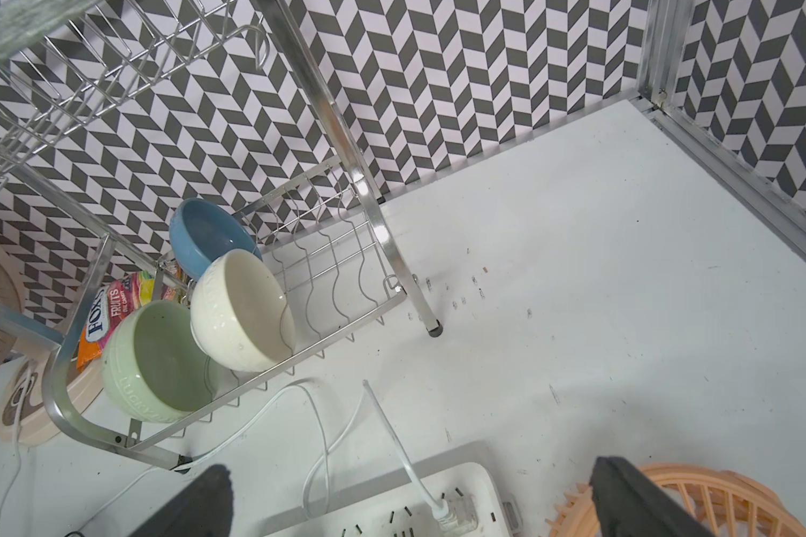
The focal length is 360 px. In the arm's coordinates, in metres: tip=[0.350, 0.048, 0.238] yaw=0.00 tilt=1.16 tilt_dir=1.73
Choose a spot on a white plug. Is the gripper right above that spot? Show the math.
White plug: at (451, 512)
Going straight down, the gripper lands at: (489, 535)
Offset right in the picture ≈ -0.022 m
Offset up in the picture ≈ 0.012 m
Picture right, in the arm's axes = (cos(yaw), sin(yaw)) = (cos(0.00), sin(0.00)) = (1.000, 0.000)
Picture up, in the arm's axes = (-sin(yaw), cos(yaw)) = (0.000, 1.000)
Move = offset right * picture right + offset up * picture up = -0.022 * (1.000, 0.000) + 0.012 * (0.000, 1.000) = (-0.022, 0.012) m
Goal = tip + move = (0.350, 0.048) + (-0.022, 0.012) = (0.328, 0.060) m
Length of the move = sqrt((-0.022)^2 + 0.012^2) = 0.025 m
Lined up (within 0.02 m)? 0.025 >= 0.02, so no
